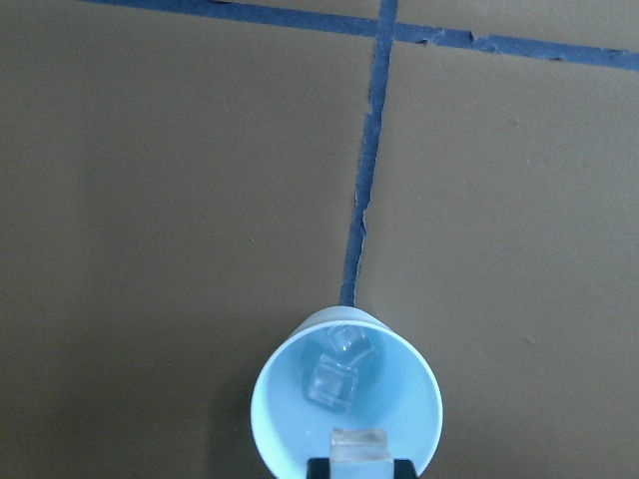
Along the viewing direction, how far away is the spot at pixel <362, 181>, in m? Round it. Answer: 0.26 m
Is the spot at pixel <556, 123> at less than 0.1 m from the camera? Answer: no
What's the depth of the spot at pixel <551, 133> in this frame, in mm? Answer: 259 mm
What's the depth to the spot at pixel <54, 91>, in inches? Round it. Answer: 10 in
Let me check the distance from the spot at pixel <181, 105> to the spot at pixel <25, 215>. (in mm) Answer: 110 mm
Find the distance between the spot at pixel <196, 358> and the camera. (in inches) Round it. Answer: 11 in
